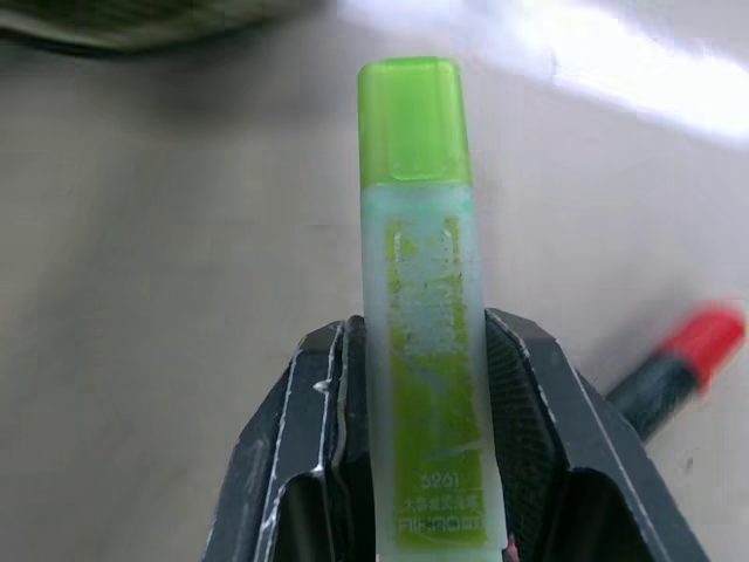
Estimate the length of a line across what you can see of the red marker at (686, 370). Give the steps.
Real size: about 2.0 cm
Opposite edges: (661, 342), (703, 389)
Apparent size = sqrt((703 - 661)^2 + (389 - 342)^2) = 63 px
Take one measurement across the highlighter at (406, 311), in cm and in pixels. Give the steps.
Real size: about 2.3 cm
Opposite edges: (364, 314), (482, 307)
Apparent size = sqrt((482 - 364)^2 + (314 - 307)^2) = 118 px
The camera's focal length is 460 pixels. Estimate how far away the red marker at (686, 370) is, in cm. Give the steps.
Depth = focal length * real size / apparent size = 460 * 2.0 / 63 = 14.6 cm
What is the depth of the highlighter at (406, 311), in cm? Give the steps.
Depth = focal length * real size / apparent size = 460 * 2.3 / 118 = 9.0 cm
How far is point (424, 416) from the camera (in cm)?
8.2
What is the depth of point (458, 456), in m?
0.08
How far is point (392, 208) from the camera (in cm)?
9.2
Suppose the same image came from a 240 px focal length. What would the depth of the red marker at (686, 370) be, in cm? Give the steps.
Depth = focal length * real size / apparent size = 240 * 2.0 / 63 = 7.6 cm
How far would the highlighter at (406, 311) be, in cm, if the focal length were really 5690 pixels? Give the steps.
Depth = focal length * real size / apparent size = 5690 * 2.3 / 118 = 110.9 cm
